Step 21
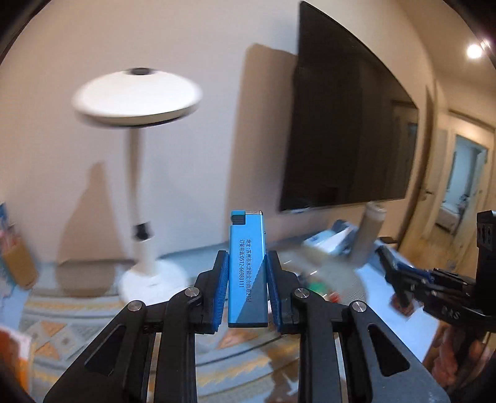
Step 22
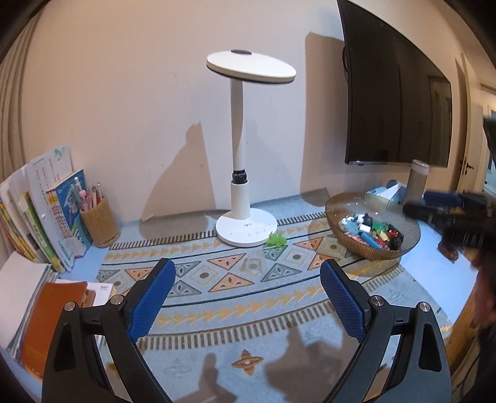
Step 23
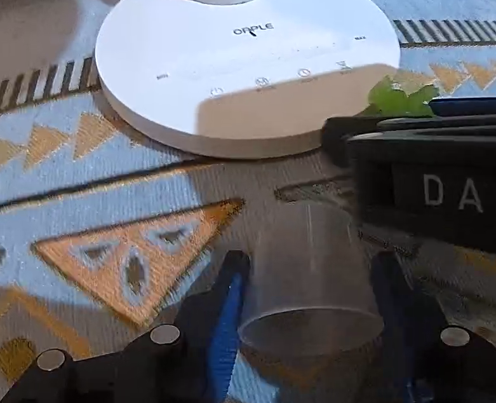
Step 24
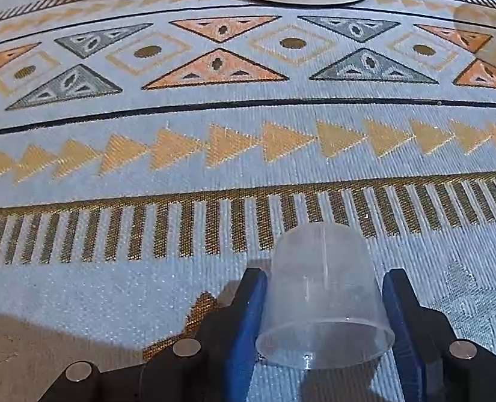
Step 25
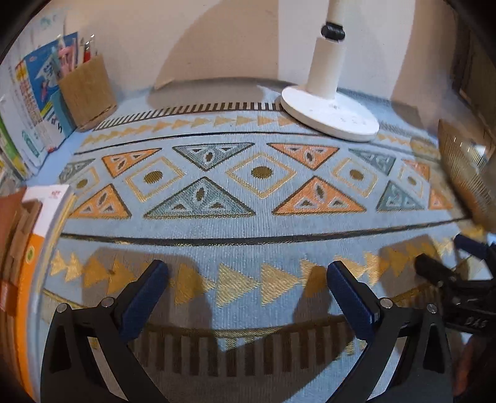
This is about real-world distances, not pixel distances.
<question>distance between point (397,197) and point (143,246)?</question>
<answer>240 millimetres</answer>
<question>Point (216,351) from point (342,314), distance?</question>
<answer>81 millimetres</answer>
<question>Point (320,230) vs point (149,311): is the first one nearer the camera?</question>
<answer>no</answer>
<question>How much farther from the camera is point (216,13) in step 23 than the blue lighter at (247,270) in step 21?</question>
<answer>76 millimetres</answer>
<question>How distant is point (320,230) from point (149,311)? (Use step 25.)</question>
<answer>124 millimetres</answer>
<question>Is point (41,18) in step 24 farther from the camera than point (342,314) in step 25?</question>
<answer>yes</answer>
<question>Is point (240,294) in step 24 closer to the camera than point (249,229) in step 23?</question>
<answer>yes</answer>
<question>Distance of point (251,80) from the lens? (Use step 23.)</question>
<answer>159 millimetres</answer>
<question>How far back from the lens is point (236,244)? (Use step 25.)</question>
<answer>126 millimetres</answer>
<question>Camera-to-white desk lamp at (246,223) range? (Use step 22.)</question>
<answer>485 millimetres</answer>
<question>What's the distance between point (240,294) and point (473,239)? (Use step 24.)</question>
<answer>106 millimetres</answer>
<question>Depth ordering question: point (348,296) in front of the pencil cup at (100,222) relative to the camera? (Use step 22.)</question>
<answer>yes</answer>
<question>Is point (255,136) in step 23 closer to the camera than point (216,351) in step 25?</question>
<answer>no</answer>
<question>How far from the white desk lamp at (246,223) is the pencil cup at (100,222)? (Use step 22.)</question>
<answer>399 millimetres</answer>
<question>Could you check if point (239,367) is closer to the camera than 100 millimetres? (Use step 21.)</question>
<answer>no</answer>
